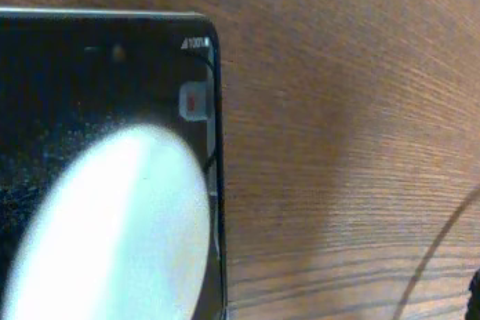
Operator: Distance and direction, both horizontal and vertical, from the gripper's aim to the phone at 2,86?
A: left 1.5 inches and down 2.0 inches
B: left 1.5 inches and up 2.0 inches
C: right 1.5 inches and down 2.0 inches
D: right 1.5 inches and up 2.0 inches
Robot: B
